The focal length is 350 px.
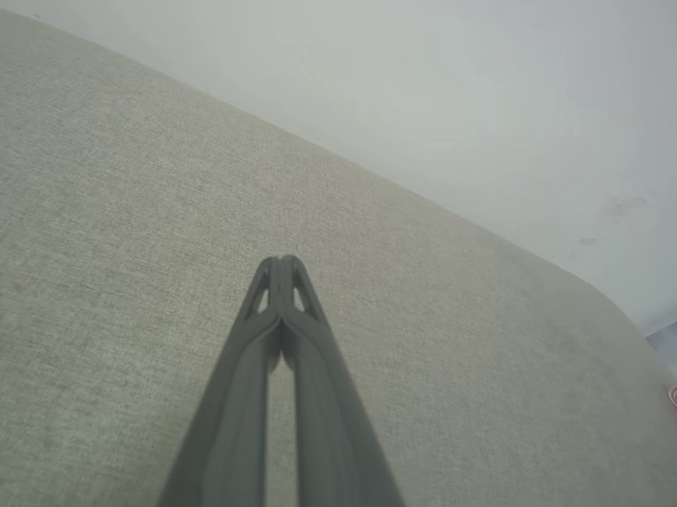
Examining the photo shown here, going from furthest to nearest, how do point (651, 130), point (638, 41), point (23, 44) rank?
point (651, 130) > point (638, 41) > point (23, 44)

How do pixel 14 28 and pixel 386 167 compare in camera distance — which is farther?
pixel 386 167

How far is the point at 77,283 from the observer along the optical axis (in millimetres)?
157

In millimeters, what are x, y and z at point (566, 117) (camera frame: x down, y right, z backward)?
(-232, 385, -621)

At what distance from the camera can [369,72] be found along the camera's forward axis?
1.792ft

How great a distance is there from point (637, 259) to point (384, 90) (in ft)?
2.385

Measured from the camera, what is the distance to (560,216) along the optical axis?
759mm

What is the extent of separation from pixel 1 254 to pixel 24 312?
0.035m

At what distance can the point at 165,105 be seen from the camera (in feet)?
1.035

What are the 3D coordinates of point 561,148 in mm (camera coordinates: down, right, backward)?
(-190, 396, -657)

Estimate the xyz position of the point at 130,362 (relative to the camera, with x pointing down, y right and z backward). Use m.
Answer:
(0.050, -0.095, -0.150)

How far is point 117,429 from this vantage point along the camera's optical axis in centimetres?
13.3

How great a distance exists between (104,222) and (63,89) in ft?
0.521

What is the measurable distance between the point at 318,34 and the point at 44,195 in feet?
1.517

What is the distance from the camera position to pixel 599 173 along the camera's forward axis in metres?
0.698

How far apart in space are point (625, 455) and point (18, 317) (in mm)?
451

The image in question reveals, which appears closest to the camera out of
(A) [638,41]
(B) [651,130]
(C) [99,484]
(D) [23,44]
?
(C) [99,484]

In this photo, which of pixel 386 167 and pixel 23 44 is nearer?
pixel 23 44

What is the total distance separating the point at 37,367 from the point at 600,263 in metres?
1.022

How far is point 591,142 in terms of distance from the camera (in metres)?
0.654

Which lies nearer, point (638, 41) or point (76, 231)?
point (76, 231)

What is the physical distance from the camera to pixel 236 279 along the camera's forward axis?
211 millimetres

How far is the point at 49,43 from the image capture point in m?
0.292
